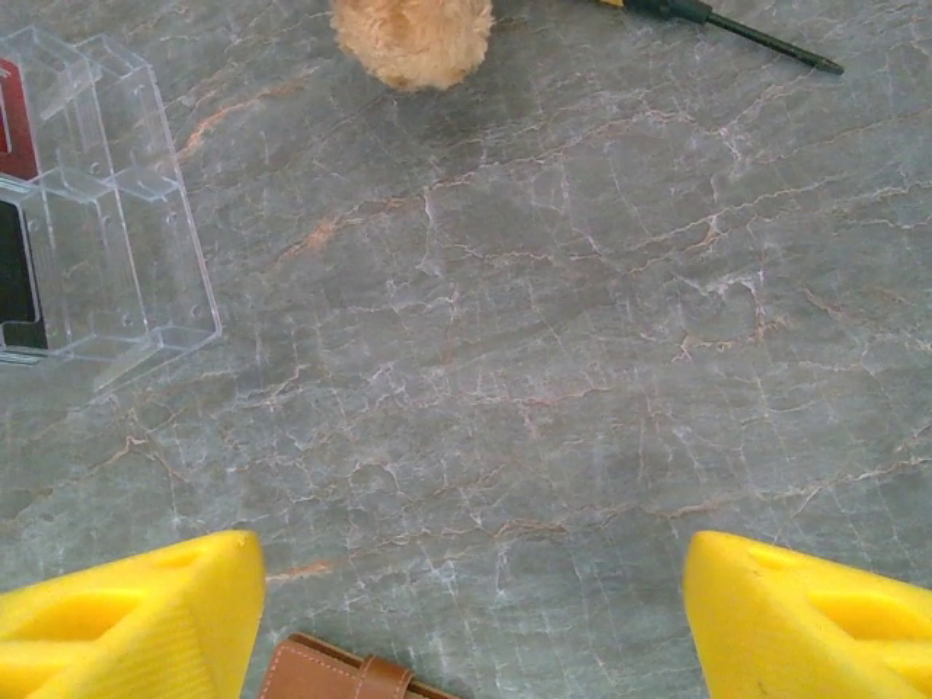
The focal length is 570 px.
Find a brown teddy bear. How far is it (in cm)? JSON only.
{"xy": [415, 44], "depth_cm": 20.6}
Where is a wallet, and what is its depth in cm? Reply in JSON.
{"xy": [309, 669], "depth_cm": 24.4}
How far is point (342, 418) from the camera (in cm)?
27.9
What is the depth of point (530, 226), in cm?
27.7
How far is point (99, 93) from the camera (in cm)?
36.8
